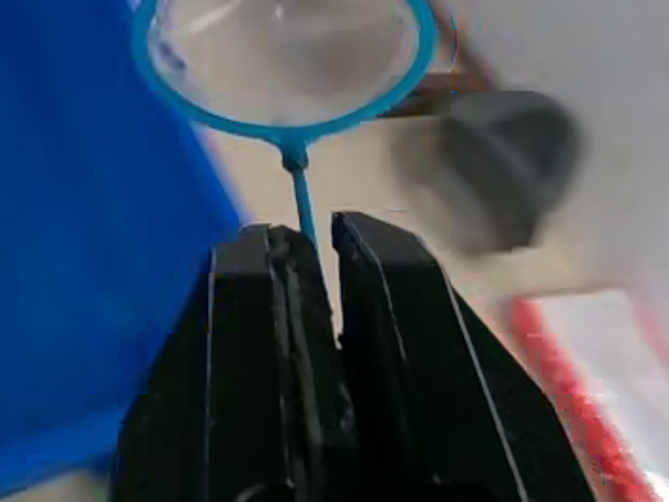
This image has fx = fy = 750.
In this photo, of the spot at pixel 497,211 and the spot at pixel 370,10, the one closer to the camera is the spot at pixel 370,10.
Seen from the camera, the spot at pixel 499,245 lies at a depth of twenty inches.
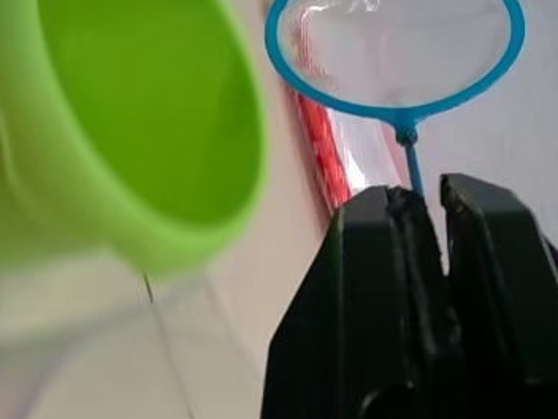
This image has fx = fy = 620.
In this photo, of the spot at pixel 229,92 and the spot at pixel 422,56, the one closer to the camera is the spot at pixel 422,56.
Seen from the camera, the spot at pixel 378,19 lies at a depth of seven inches.
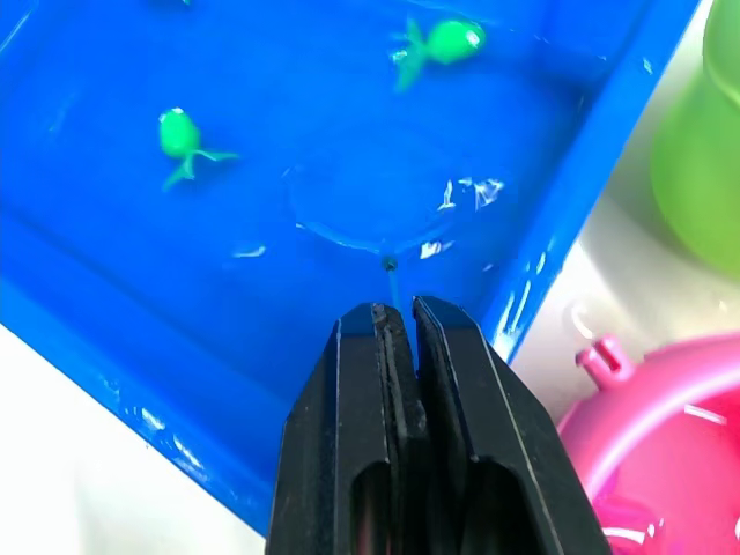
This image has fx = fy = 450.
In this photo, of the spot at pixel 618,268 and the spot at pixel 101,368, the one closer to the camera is the spot at pixel 101,368.
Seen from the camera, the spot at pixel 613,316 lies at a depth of seven inches.
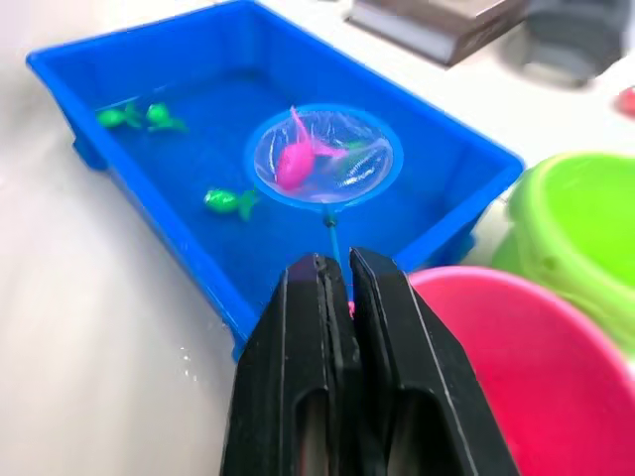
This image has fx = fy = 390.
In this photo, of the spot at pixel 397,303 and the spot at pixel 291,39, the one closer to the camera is the spot at pixel 397,303.
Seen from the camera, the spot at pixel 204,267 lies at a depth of seven inches.
